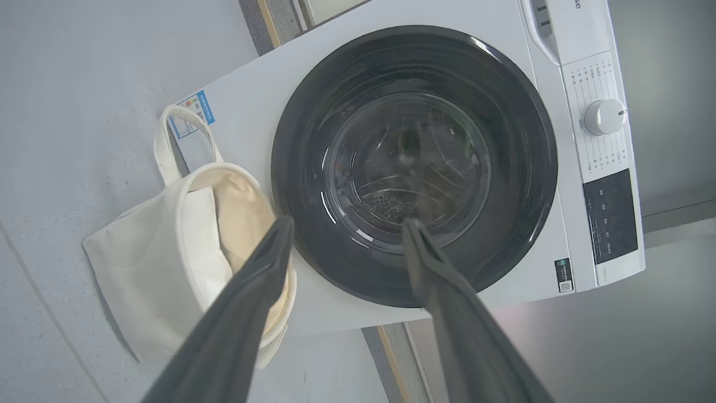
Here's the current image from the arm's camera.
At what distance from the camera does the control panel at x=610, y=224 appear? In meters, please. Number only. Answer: 0.459
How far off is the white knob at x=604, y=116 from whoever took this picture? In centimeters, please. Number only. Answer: 40.6
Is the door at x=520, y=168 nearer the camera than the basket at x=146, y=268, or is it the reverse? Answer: basket
